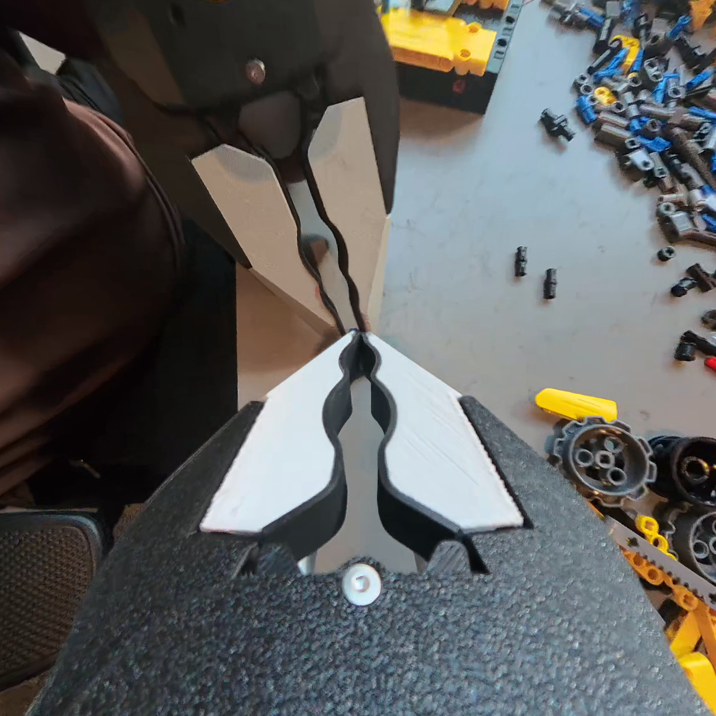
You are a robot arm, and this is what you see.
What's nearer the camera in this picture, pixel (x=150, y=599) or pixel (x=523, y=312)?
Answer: Pixel (x=150, y=599)
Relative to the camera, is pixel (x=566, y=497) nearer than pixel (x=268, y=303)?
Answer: Yep
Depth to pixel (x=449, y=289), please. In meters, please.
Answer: 0.187 metres
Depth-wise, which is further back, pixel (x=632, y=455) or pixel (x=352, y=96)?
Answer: Pixel (x=632, y=455)
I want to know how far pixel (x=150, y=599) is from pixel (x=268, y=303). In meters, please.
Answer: 0.155 metres
